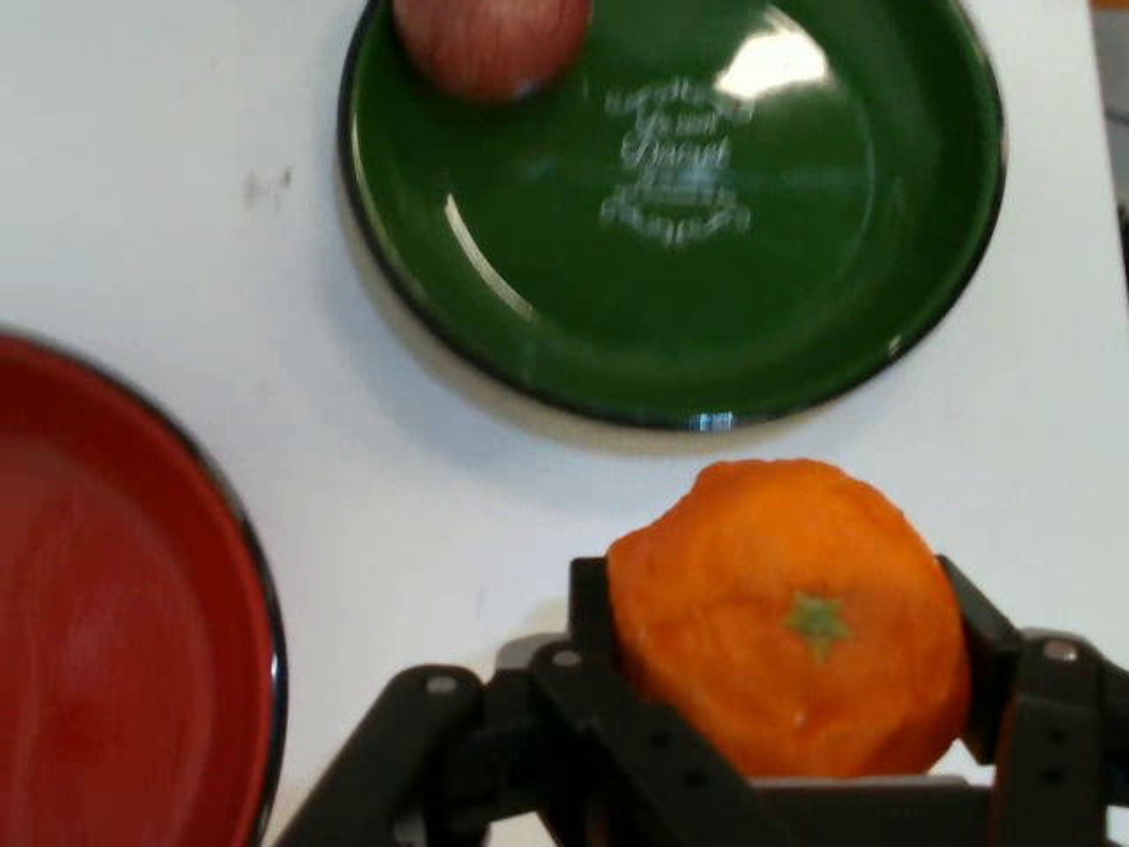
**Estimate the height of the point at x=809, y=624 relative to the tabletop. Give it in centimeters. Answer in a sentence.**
Its height is 20.7 centimeters.

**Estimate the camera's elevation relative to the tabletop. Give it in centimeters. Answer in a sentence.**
It's 35.4 centimeters up.

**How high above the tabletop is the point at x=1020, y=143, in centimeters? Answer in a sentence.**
Its height is 0.0 centimeters.

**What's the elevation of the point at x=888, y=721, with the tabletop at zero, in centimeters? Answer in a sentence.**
It's 20.9 centimeters up.

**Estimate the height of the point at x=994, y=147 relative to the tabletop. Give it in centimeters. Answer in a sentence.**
Its height is 2.8 centimeters.

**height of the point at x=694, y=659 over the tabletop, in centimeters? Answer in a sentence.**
It's 20.5 centimeters up.

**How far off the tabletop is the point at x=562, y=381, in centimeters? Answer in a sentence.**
It's 2.2 centimeters up.

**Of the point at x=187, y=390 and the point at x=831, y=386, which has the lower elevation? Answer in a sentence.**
The point at x=187, y=390 is lower.

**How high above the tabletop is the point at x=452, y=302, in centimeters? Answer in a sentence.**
Its height is 2.0 centimeters.

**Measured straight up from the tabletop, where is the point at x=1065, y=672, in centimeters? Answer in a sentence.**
Its height is 22.0 centimeters.

